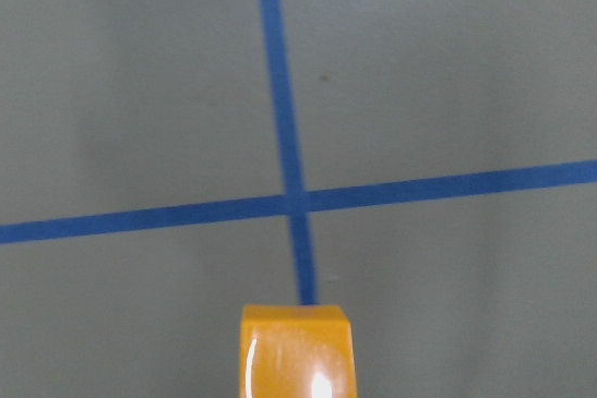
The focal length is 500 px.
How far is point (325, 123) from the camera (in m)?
0.239
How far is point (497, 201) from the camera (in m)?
0.230
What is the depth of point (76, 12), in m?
0.253
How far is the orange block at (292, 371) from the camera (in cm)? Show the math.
Real size ≈ 3.0 cm
Opposite edges: (240, 371), (354, 371)
Size in the image = 354 - 240 = 114 px
Distance = focal length * real size / size in the image = 500 * 3.0 / 114 = 13.2 cm
